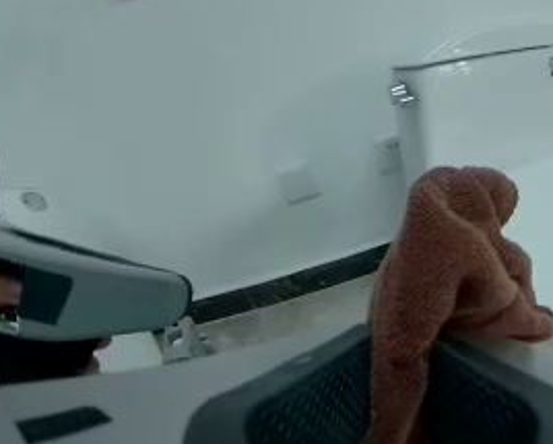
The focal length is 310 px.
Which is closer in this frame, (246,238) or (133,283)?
(133,283)

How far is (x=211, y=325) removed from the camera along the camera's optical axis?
1.02 metres

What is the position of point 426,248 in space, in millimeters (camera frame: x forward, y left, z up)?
(82, -41, -9)

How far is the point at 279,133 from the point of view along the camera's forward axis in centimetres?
73.5

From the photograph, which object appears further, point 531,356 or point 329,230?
point 329,230

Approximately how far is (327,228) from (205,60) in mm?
507

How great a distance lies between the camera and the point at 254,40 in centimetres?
63.9

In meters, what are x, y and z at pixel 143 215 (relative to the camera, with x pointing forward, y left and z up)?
(0.865, 0.348, 0.011)

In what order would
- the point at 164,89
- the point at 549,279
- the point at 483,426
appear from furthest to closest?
the point at 164,89, the point at 549,279, the point at 483,426

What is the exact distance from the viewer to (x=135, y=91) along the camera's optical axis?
711 mm

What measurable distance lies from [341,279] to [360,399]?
0.87 m

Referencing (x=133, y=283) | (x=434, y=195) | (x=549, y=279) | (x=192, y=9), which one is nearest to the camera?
(x=434, y=195)

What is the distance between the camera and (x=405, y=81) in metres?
0.40

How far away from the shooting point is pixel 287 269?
92.6 cm

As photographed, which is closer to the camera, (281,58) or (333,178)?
(281,58)

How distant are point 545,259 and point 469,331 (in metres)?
0.21

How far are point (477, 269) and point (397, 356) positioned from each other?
35mm

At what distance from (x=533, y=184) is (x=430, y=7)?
21.18 inches

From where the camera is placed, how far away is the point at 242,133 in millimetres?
742

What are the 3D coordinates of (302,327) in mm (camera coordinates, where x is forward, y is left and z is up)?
(881, -61, -290)

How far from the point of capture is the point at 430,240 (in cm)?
8.1

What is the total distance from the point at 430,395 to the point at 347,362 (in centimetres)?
3.0

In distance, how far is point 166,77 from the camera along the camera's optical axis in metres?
0.69
